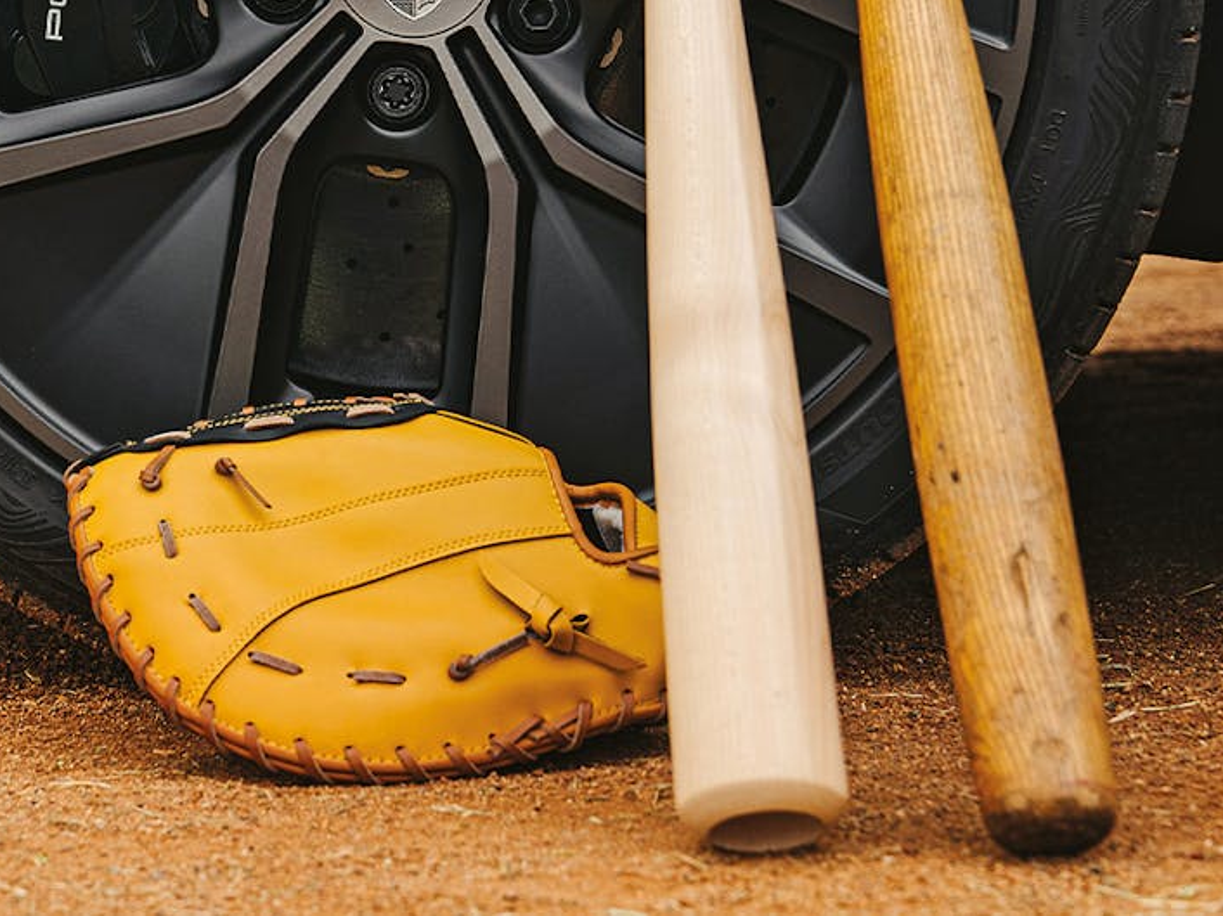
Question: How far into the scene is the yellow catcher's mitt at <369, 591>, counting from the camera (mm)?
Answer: 1062

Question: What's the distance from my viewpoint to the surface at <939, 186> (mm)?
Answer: 959

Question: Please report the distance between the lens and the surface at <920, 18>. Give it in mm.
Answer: 997

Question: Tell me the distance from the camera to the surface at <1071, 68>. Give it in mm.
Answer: 1132

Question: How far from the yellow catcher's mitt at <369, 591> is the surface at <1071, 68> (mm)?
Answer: 387

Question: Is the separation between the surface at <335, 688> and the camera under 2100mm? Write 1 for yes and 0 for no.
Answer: 1

